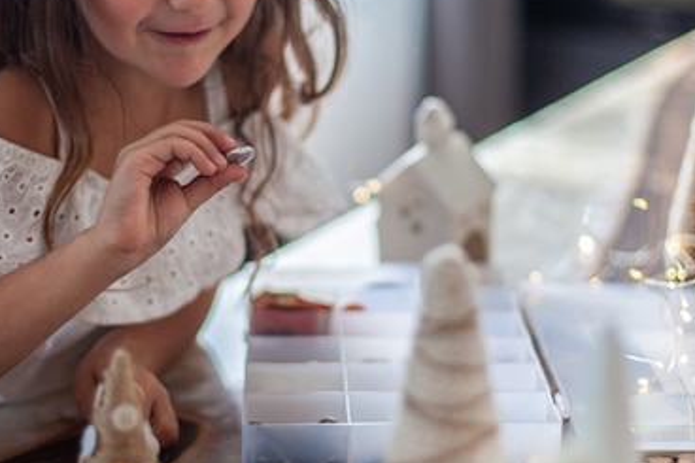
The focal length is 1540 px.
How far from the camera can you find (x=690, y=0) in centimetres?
410

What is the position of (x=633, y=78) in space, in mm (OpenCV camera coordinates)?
(438, -234, 2351)

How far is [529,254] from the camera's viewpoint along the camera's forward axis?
162 centimetres

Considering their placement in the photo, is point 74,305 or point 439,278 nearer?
point 439,278

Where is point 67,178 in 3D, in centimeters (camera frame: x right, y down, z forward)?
(-24, -5, 131)

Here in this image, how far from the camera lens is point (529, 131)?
2130 mm

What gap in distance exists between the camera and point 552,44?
4.23 m

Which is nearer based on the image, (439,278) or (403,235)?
(439,278)

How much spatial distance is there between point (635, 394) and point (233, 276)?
543 mm

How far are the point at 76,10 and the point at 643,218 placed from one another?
676 millimetres

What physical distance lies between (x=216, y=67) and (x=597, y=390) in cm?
97

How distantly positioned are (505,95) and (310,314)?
2.83 meters

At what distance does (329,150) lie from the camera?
11.7 feet

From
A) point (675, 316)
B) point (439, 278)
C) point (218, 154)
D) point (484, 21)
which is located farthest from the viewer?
point (484, 21)

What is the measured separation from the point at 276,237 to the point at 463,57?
2.40m

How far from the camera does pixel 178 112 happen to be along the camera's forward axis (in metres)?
1.49

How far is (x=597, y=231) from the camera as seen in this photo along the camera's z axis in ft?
5.42

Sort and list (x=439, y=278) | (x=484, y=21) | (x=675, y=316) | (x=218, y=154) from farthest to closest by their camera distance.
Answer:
(x=484, y=21), (x=675, y=316), (x=218, y=154), (x=439, y=278)

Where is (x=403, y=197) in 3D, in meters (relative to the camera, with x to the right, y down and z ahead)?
(0.06, -0.03, 1.54)

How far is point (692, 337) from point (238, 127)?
49cm

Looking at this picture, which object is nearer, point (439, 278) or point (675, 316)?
point (439, 278)

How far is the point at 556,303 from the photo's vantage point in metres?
1.40

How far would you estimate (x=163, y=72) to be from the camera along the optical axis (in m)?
1.32
